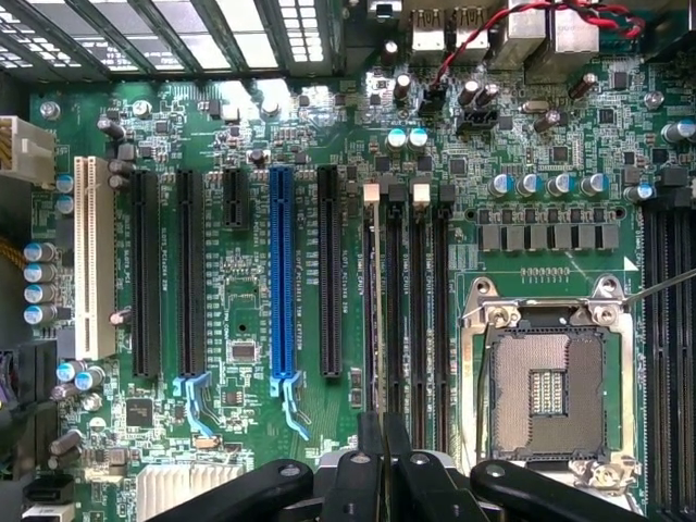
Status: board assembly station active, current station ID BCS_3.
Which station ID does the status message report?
The status message reports station ID BCS_3.
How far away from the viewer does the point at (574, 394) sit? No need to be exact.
188 millimeters, roughly.
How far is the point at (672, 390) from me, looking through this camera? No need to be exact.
The camera is 188 millimeters from the point at (672, 390).
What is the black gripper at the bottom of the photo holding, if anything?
It appears to be holding a thin memory module upright, lined up with the memory slots.
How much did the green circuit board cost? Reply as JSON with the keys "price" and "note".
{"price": null, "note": "The price can't be told from the photo."}
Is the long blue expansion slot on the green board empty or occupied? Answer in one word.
Empty
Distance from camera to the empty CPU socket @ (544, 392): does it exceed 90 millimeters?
Yes
